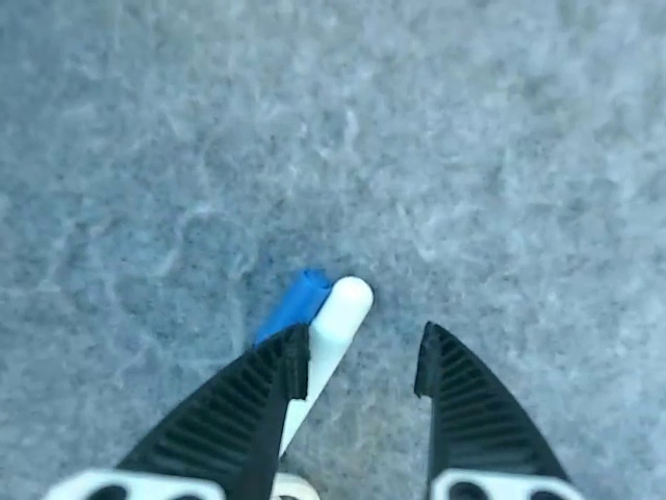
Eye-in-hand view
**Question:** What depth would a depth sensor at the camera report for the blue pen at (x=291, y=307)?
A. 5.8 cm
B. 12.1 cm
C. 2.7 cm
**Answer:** B. 12.1 cm

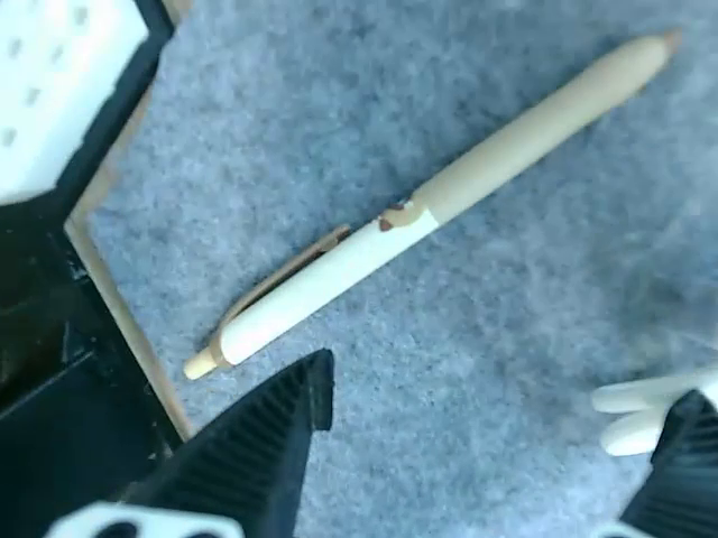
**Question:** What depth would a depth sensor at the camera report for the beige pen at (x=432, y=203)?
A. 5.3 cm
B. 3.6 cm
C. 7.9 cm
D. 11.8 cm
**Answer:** D. 11.8 cm

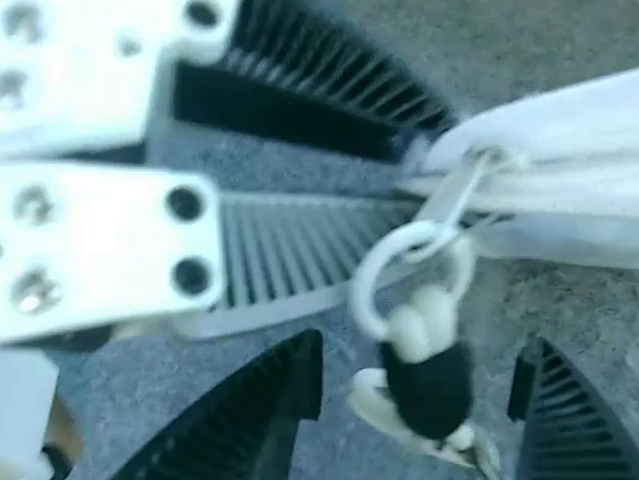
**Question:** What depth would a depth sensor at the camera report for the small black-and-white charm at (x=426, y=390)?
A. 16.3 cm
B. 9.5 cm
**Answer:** B. 9.5 cm

